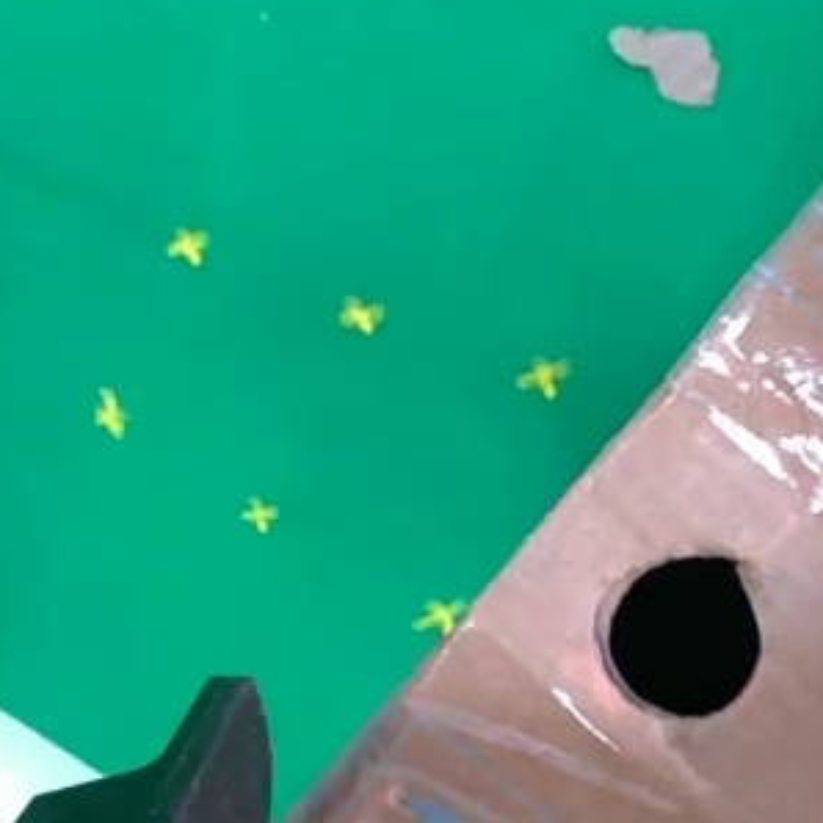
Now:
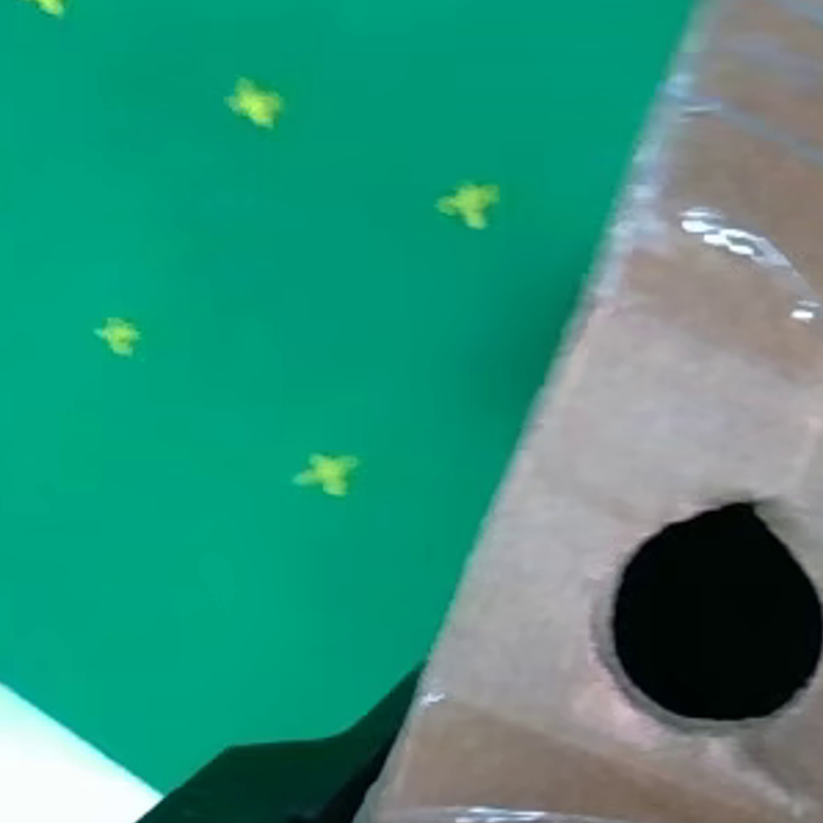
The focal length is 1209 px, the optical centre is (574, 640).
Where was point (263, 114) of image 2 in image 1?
[367, 323]
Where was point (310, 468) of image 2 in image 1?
[427, 613]
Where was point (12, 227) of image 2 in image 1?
[166, 434]
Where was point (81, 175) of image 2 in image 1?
[220, 387]
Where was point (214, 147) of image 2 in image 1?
[326, 354]
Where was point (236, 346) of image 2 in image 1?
[354, 516]
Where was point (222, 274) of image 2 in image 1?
[339, 457]
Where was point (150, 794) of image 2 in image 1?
out of view
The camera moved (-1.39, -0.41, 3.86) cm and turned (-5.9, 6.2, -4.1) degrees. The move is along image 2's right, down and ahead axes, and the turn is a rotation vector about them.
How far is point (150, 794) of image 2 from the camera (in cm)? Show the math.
In image 1: out of view, so can't triangulate
Estimated depth ~ 39.1 cm
